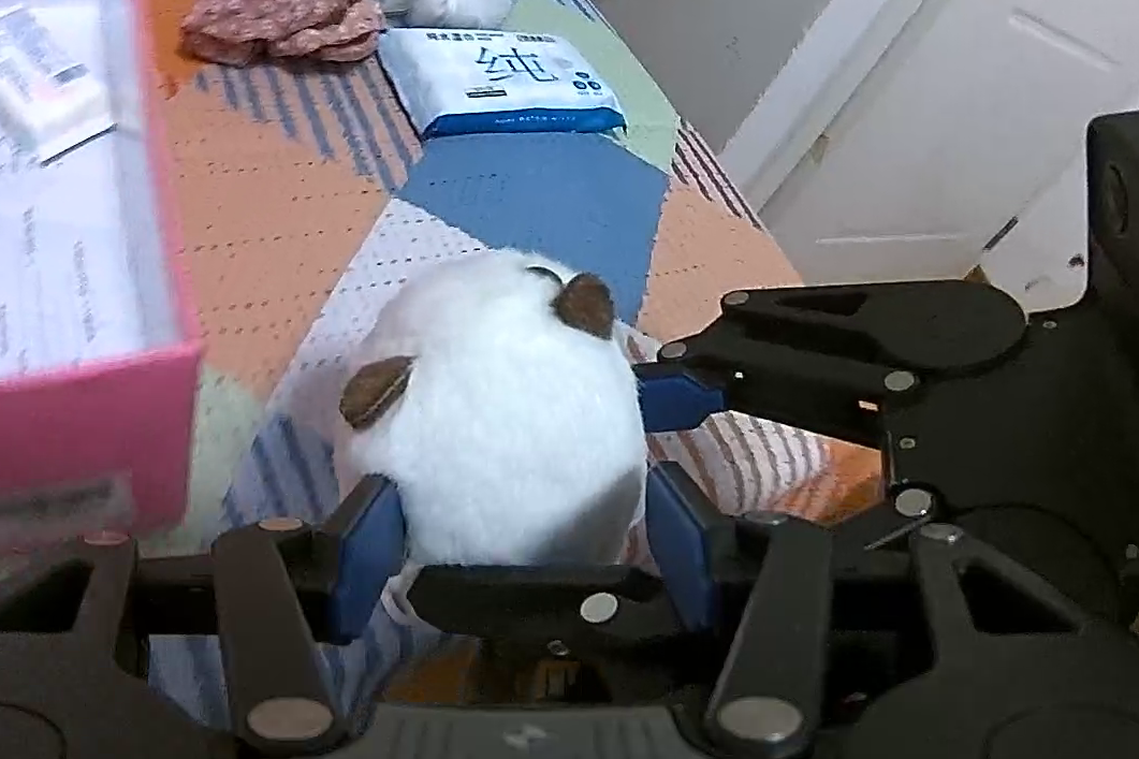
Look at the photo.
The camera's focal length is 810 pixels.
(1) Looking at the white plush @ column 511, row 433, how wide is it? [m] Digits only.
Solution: 0.062
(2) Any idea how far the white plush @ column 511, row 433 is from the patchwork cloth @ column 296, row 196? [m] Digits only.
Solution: 0.223
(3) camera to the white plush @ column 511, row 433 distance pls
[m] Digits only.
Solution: 0.151
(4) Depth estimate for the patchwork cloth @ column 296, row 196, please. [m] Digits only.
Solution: 0.340
